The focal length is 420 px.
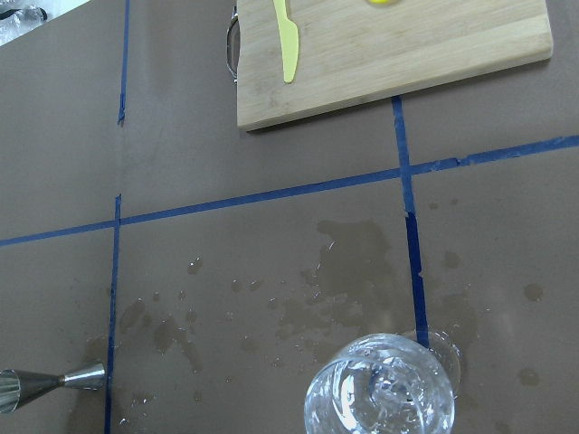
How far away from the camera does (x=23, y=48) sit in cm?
78.2

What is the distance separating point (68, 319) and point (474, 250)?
54.4 cm

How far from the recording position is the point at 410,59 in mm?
422

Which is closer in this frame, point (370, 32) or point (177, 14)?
point (370, 32)

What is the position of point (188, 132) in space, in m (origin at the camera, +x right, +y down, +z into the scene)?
(-0.136, -0.112, 0.560)

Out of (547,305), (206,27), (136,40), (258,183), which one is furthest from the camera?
(136,40)

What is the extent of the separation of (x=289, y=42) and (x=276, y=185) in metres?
0.169

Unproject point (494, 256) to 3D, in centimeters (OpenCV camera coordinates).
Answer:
(18.1, 3.6, 37.2)

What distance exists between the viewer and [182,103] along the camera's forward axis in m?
0.574

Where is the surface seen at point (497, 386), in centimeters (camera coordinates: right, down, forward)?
(17.5, 14.5, 35.3)

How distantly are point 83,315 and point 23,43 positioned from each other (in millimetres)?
547

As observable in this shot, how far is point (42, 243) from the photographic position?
0.653 m

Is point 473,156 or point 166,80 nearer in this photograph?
point 473,156

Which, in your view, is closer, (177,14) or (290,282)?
(290,282)

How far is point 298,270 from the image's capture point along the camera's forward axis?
0.453m

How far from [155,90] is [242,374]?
408mm

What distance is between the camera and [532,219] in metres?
0.364

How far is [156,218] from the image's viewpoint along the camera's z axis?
55.8cm

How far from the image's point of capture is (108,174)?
615mm

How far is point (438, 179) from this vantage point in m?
0.405

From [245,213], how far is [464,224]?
241 millimetres

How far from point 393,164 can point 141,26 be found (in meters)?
0.462

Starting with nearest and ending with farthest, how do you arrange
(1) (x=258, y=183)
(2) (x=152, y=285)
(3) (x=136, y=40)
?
(1) (x=258, y=183)
(2) (x=152, y=285)
(3) (x=136, y=40)
